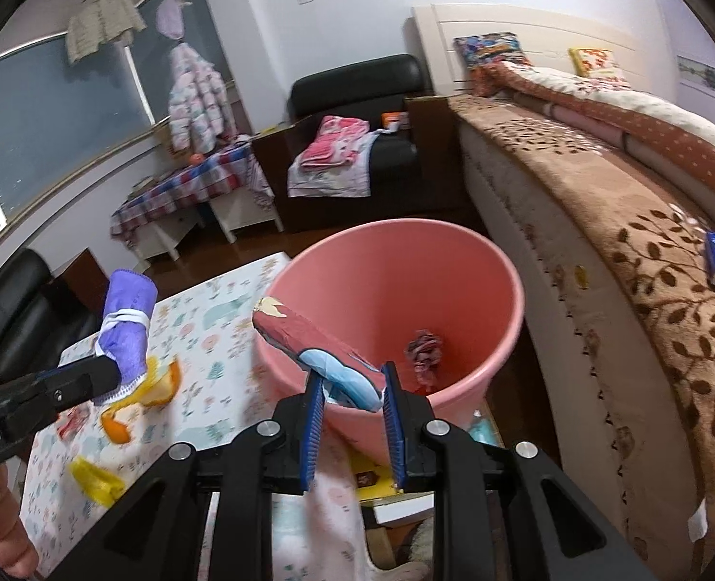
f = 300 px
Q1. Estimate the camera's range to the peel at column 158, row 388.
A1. Approximately 24.7 cm.

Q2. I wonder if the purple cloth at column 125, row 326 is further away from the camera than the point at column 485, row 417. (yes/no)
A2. no

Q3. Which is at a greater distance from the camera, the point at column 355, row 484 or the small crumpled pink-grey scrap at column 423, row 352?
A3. The more distant is the small crumpled pink-grey scrap at column 423, row 352.

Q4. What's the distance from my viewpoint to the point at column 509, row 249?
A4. About 74.4 cm.

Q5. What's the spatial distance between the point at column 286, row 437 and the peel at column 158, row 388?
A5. Somewhere around 26.2 cm.

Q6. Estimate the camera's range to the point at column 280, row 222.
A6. Its depth is about 153.8 cm.

